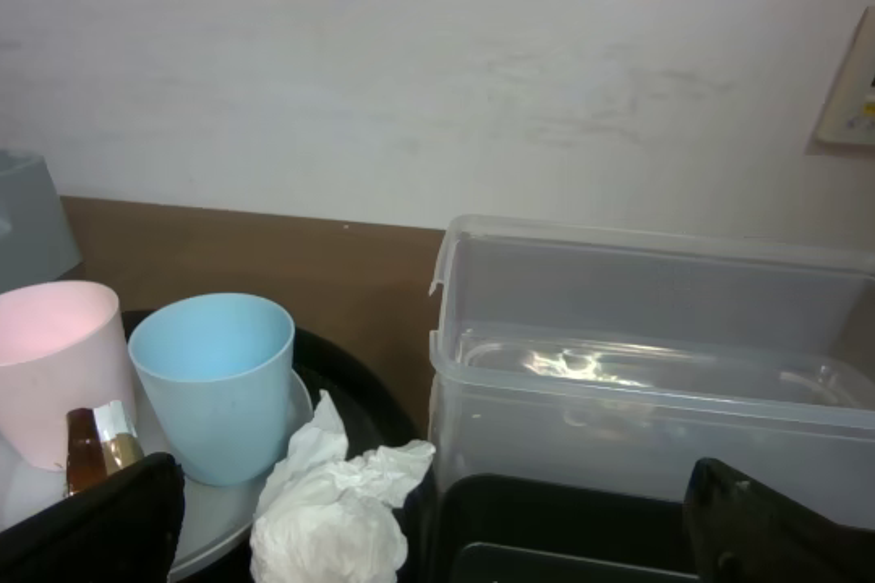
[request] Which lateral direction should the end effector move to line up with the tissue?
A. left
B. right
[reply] A. left
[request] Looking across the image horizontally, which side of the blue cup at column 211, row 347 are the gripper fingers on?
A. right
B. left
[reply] A. right
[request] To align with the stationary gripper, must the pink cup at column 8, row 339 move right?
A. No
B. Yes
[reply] B. Yes
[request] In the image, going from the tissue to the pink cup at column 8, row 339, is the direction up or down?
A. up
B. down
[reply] A. up
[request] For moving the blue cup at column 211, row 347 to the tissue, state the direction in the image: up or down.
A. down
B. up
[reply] A. down
